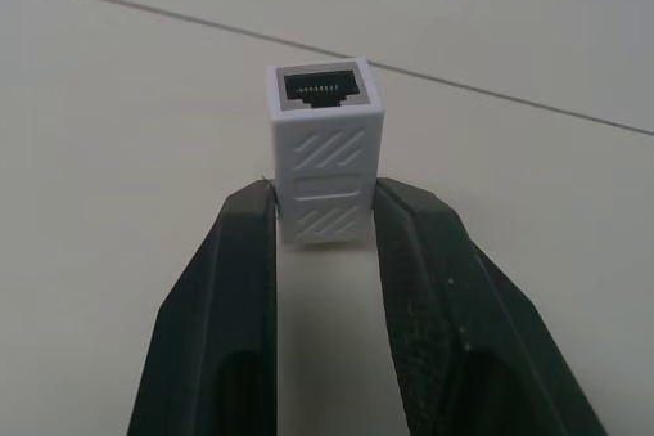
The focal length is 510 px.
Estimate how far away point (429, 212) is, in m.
0.076
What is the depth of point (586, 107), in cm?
14.7
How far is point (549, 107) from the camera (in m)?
0.150
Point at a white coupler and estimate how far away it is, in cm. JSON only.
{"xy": [323, 152], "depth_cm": 9.2}
